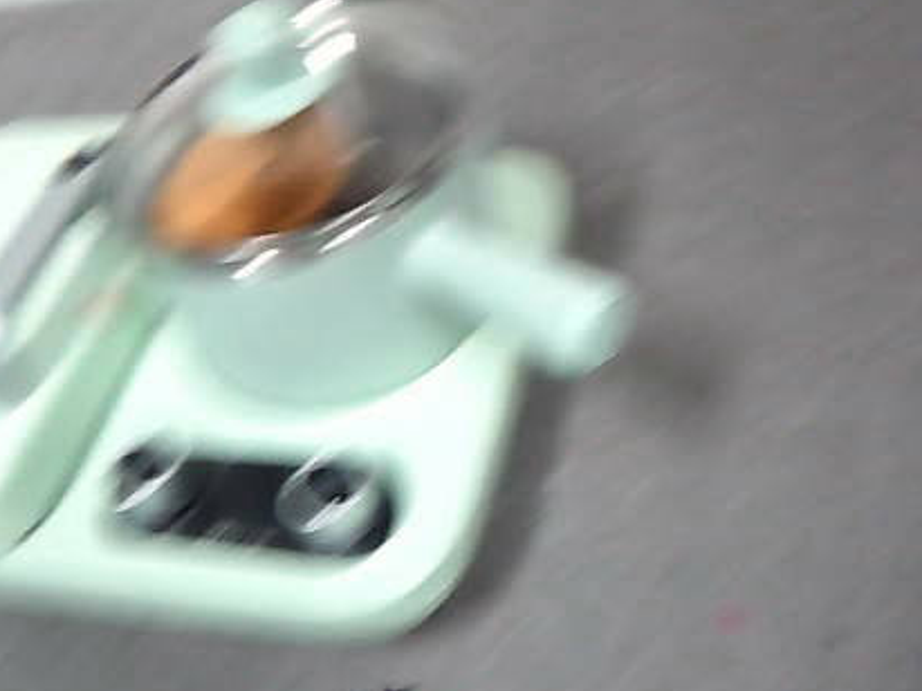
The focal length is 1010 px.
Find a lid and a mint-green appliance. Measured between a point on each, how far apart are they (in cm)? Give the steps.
Lid: pixel (252, 178), depth ≈ 41.3 cm
Mint-green appliance: pixel (52, 407), depth ≈ 43.6 cm
Difference in the image plane ≈ 12.7 cm
Depth difference = 43.6 - 41.3 = 2.3 cm
Total distance = √(difference in the image plane² + depth difference²) = √(12.7² + 2.3²) = 12.9 cm
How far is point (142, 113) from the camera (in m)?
0.424
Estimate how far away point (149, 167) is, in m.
0.423
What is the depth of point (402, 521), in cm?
39.0
